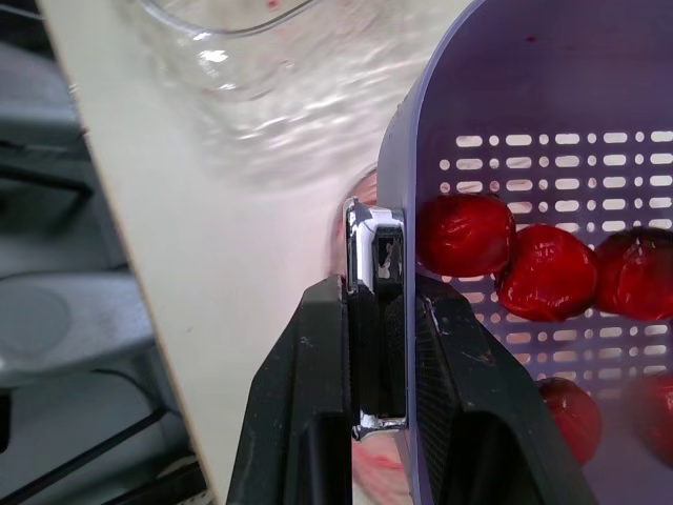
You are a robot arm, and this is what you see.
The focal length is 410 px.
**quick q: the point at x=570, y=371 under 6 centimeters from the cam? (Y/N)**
N

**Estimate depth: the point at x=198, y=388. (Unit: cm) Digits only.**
22.6

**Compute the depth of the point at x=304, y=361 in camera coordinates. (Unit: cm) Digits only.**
6.4

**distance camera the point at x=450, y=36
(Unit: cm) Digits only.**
7.5

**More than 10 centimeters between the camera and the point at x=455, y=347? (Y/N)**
N

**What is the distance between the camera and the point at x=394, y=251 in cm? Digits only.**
7.8

